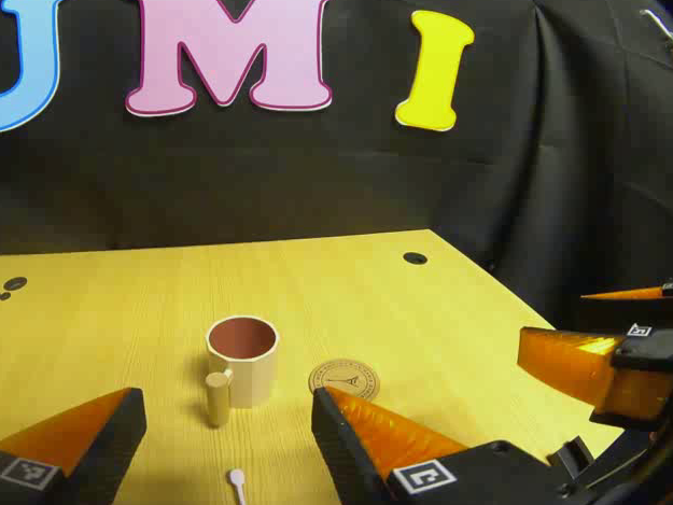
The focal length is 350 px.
Q: quick q: the surface at (80, 155) under 11 in from the cam?
A. No
B. Yes
A: A.
Q: Say the depth of the surface at (220, 139).
A. 21.4 in
B. 13.8 in
C. 8.8 in
D. 33.4 in
A: A.
Q: Which sits closer to the camera, the surface at (173, 401) or the surface at (345, 307), in this frame?
A. the surface at (345, 307)
B. the surface at (173, 401)
A: B.
Q: need distance the surface at (305, 313) to the counter @ (62, 352)
A. 9.5 in
B. 6.1 in
C. 22.8 in
D. 14.7 in
A: D.
Q: In this image, is the surface at (449, 220) over 71 in away from the camera?
A. Yes
B. No
A: B.
Q: How much distance separates the camera from the counter @ (62, 352)?
A. 27.2 in
B. 54.1 in
C. 107.5 in
D. 13.7 in
A: D.
